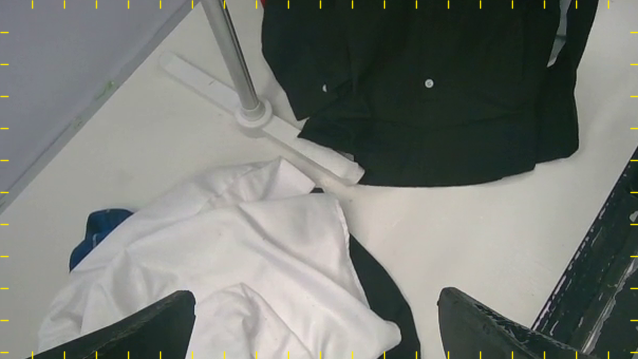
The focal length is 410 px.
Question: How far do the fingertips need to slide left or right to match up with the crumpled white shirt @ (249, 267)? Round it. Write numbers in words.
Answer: Left ten centimetres.

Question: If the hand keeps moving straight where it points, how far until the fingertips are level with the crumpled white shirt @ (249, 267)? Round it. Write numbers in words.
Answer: Twenty-one centimetres.

